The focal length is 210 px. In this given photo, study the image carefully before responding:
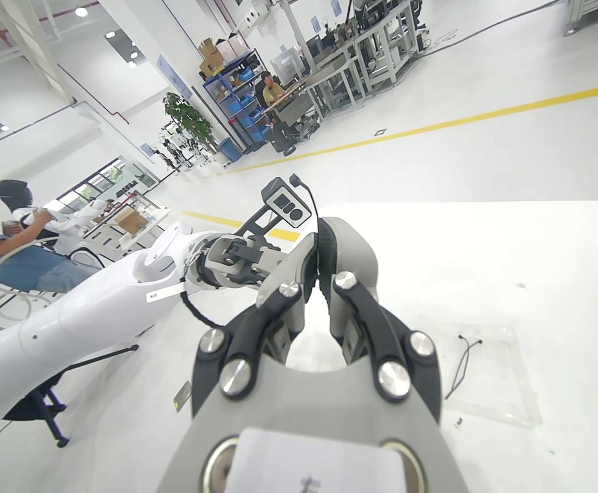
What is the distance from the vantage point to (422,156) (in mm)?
1778

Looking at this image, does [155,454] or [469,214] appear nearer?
[469,214]

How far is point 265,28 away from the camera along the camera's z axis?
13.918ft

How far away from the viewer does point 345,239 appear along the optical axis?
10.5 centimetres

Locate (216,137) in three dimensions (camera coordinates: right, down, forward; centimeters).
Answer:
(-245.1, -227.6, 506.8)

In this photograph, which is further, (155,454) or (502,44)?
(502,44)

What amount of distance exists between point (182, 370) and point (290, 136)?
3.52 metres

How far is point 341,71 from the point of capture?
3.24m

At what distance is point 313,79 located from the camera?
11.654 ft

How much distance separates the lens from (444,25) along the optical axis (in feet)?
12.44

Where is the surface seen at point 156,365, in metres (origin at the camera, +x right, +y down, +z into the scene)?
(-1.277, 1.073, 1.657)

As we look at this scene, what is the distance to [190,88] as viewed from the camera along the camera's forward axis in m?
4.25

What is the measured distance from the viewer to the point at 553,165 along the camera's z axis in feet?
3.74

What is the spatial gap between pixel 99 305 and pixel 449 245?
0.55 metres

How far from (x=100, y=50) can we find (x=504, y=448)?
804.3 centimetres

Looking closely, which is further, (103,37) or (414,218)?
(103,37)

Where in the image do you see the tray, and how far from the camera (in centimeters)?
(511,355), 26.3 centimeters

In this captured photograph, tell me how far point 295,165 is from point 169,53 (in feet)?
11.25
